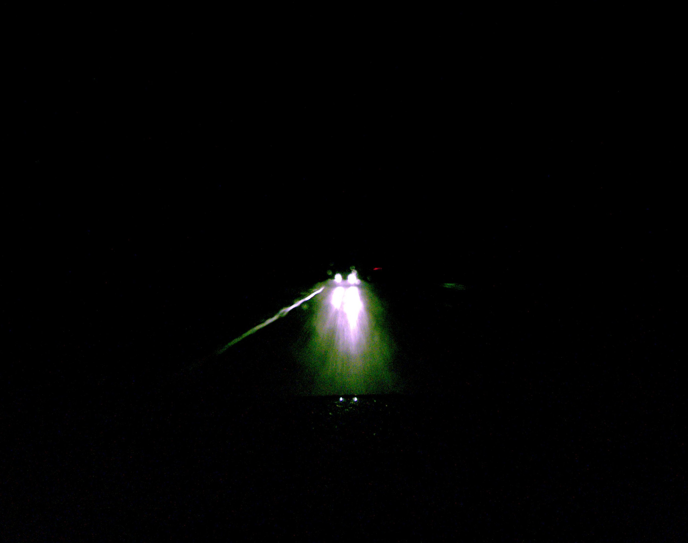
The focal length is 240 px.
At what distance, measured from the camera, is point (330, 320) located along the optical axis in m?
8.37

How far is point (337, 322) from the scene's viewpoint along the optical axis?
8010mm

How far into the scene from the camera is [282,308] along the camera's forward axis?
10476 mm

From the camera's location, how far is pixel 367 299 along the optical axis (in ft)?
46.7

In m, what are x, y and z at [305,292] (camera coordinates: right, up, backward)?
(-2.88, -1.33, -17.22)

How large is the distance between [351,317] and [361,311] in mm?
1344

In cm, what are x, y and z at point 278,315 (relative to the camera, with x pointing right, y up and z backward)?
(-249, -156, -901)

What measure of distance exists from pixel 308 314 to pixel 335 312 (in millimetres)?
1113

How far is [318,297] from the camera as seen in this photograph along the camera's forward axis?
52.5 feet

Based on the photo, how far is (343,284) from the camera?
100 ft

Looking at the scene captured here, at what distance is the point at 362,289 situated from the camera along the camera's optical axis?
22.2m

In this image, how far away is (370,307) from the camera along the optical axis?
10968 mm

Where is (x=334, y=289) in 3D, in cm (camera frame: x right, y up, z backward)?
(-107, -141, -2289)

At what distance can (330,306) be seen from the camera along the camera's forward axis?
11836mm
